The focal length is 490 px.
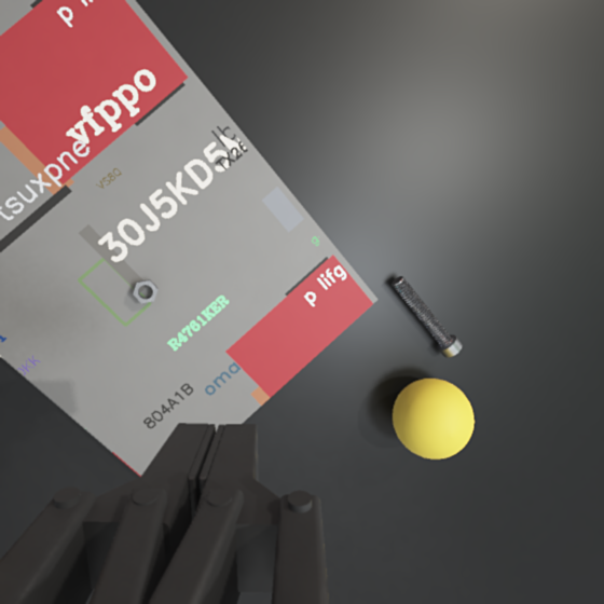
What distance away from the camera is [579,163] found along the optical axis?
0.931 feet

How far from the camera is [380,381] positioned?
280 mm

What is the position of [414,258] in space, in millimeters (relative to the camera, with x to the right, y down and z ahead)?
(63, -24, 271)

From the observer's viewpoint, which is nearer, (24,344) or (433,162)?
(24,344)

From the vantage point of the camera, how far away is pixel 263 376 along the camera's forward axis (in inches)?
9.66

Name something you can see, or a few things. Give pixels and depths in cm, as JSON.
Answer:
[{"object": "book", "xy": [156, 210], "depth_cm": 22.0}, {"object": "bolt", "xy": [427, 318], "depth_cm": 26.9}, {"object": "nut", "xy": [140, 297], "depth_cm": 22.1}, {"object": "ball", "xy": [433, 419], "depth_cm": 24.6}]

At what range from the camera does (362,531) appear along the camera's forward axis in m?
0.295

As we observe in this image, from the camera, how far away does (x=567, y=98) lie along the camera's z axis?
0.275 m

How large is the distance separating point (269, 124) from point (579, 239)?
0.647 ft

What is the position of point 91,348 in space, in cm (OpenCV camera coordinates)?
(-9.7, 2.2, 22.4)

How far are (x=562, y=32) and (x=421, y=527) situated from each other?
0.981 feet

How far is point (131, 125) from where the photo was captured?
0.212 m

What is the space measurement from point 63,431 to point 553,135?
310 millimetres

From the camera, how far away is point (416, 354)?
0.925ft

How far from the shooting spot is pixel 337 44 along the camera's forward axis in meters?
0.242

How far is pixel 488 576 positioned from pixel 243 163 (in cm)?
30.5

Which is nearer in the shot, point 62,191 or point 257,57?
point 62,191
